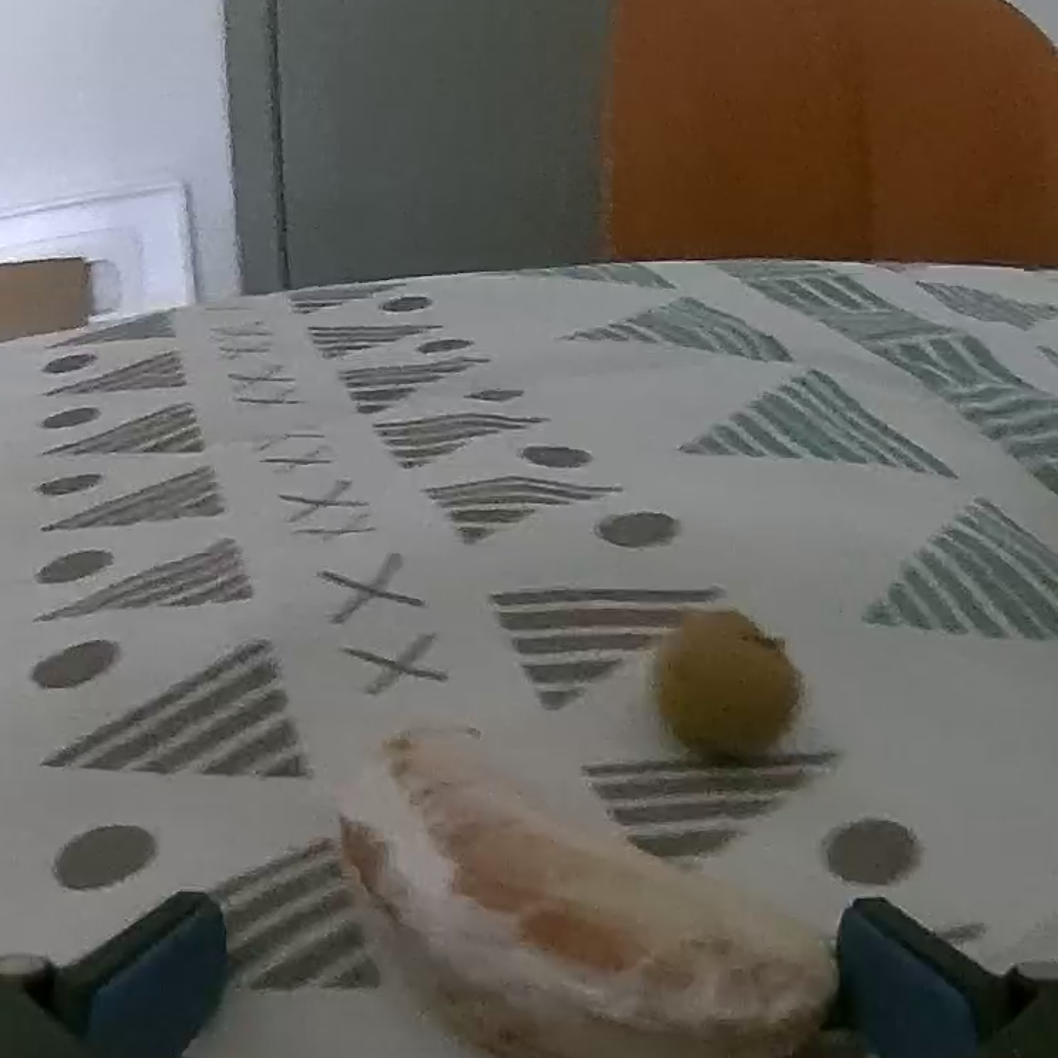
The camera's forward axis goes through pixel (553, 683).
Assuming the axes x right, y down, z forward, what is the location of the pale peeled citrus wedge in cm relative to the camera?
0.7, 3.9, 13.9
